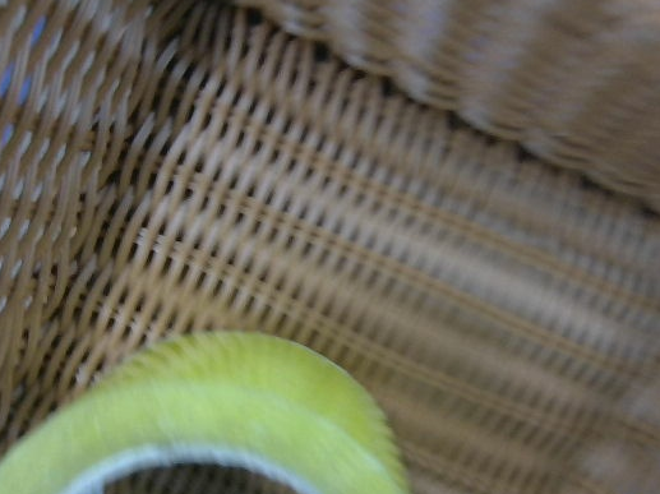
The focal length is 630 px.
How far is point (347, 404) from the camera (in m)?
0.176
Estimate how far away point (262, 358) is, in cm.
17.6
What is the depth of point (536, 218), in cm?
19.9
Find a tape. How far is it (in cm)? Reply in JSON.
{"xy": [253, 402], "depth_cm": 14.6}
